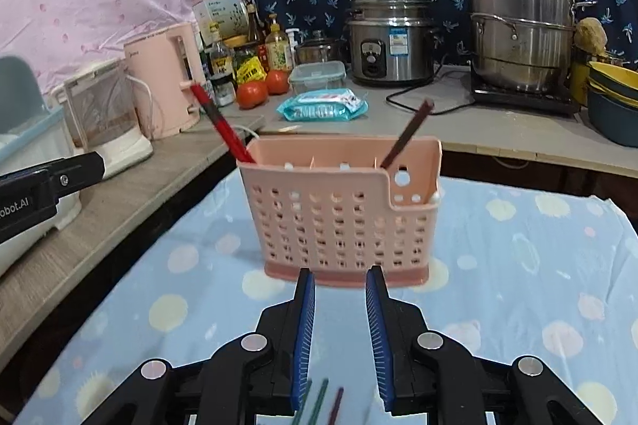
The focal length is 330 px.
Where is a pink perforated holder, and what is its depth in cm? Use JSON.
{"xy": [329, 212], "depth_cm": 29.8}
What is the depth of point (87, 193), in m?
0.499
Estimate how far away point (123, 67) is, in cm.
55.3
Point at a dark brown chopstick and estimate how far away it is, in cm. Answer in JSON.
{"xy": [427, 107], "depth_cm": 22.0}
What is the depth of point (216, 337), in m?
0.300
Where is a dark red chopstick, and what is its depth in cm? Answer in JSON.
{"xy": [237, 148], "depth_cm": 28.7}
